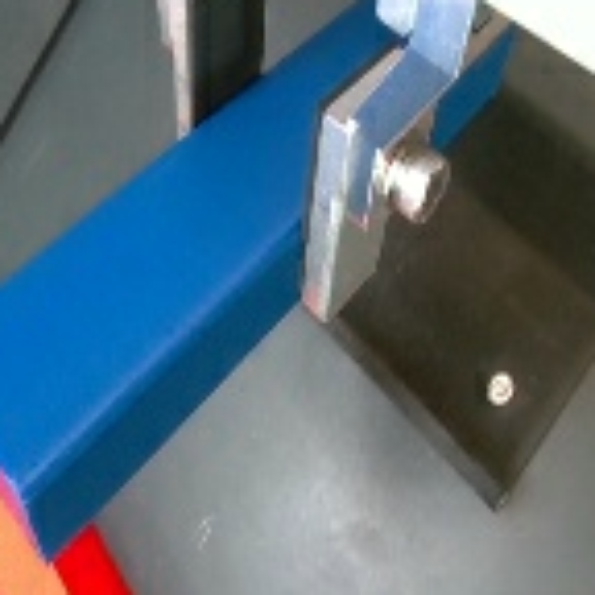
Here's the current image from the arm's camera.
i need the depth for point (303, 340)
[cm] Number only.
32.8
i need the depth for point (580, 126)
[cm] Number only.
30.6
i need the depth for point (592, 138)
[cm] Number only.
30.4
i need the depth for point (357, 464)
[cm] Number only.
31.1
i need the depth for point (431, 464)
[cm] Number only.
30.1
